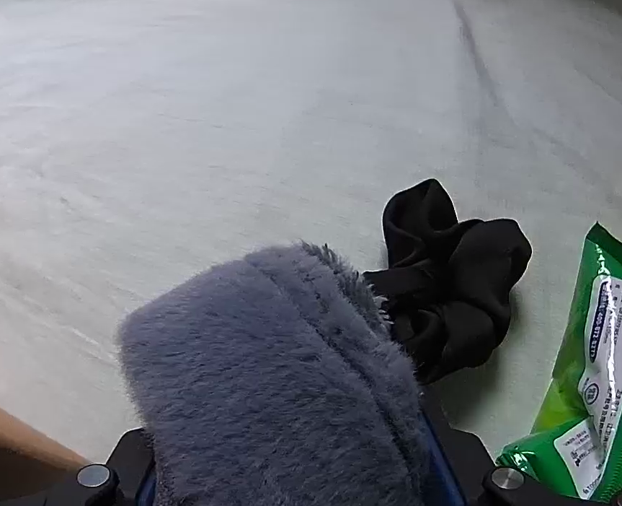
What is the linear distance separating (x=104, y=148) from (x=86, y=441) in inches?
5.14

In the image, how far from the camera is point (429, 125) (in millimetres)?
188

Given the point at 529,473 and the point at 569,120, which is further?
the point at 569,120

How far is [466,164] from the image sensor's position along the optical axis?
6.83 inches

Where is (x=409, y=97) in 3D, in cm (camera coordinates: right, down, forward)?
(4.8, -7.6, 20.1)

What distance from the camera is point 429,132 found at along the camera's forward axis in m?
0.185

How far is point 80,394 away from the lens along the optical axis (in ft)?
0.384

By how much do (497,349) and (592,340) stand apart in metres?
0.032

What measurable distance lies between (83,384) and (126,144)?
0.366ft

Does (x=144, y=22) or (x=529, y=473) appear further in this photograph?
(x=144, y=22)

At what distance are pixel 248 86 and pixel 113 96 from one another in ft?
0.242

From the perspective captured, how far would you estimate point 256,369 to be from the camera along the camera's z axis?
0.080m

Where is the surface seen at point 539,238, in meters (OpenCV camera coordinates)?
(0.086, -0.007, 0.151)

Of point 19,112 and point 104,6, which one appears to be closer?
point 19,112

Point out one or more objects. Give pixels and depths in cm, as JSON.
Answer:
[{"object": "pale green sheet", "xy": [230, 127], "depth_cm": 18.7}, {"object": "grey plush pouch", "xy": [274, 416], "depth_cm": 7.6}, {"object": "black scrunchie", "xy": [454, 286], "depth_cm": 12.7}]

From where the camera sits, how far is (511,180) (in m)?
0.169

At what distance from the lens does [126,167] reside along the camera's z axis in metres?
0.175

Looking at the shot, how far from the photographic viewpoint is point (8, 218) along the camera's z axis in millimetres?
161
